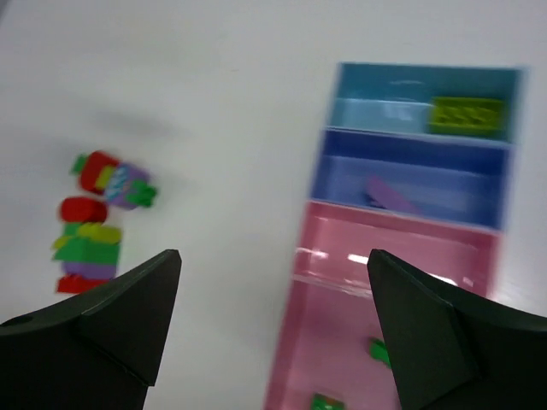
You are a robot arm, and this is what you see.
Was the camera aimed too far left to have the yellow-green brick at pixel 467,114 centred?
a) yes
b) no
a
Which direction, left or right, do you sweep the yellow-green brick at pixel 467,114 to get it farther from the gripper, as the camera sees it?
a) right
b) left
a
